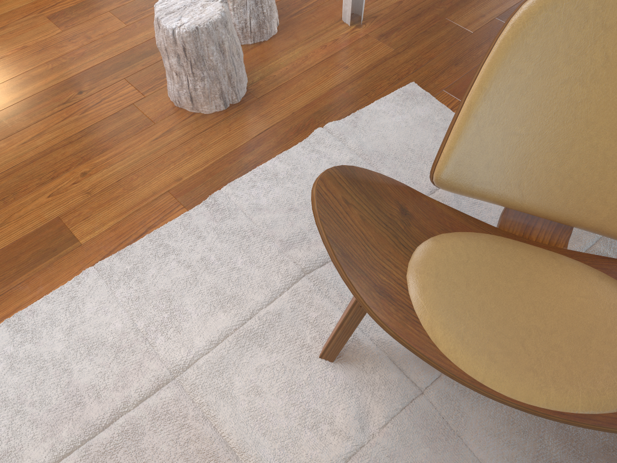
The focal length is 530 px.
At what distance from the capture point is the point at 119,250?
5.12ft

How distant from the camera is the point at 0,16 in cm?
225

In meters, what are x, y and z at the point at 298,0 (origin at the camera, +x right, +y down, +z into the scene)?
(-0.04, -1.01, 2.34)

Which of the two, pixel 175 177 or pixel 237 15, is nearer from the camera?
pixel 175 177

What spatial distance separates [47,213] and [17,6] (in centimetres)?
121

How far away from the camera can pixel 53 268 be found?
4.99 feet

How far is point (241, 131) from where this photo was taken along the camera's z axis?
73.0 inches

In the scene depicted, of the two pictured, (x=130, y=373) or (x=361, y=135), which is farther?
(x=361, y=135)

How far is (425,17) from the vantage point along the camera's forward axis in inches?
89.3

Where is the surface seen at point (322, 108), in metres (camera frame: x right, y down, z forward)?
(0.05, -0.44, 1.93)

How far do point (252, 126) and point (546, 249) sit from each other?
105 cm

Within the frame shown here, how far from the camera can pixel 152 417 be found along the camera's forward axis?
4.16ft

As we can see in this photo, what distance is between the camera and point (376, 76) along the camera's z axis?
6.68ft

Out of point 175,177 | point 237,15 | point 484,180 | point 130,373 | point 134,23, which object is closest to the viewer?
point 484,180

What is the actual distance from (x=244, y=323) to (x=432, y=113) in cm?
104

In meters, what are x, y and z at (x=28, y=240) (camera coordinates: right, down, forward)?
(-0.83, 0.03, 1.58)

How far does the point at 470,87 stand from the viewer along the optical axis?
118 centimetres

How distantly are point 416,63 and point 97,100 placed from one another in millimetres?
1207

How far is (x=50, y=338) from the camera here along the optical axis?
139cm

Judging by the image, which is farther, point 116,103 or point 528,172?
point 116,103

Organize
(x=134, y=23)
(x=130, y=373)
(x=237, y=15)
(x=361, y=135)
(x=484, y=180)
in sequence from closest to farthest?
(x=484, y=180) → (x=130, y=373) → (x=361, y=135) → (x=237, y=15) → (x=134, y=23)

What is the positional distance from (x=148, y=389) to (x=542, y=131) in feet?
3.61

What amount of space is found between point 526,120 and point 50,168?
1.44 m
